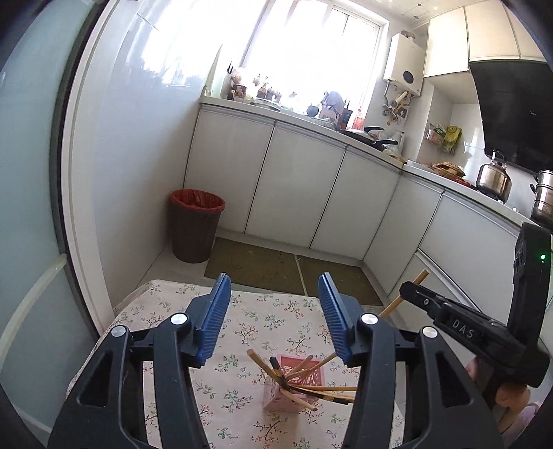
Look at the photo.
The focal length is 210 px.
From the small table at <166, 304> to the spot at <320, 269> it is nine hundred ninety-one millimetres.
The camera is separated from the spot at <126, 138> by four hundred twenty-five millimetres.
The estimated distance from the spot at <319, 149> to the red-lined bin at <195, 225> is seven hundred twelve millimetres.
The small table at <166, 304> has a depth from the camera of four hundred ten millimetres.
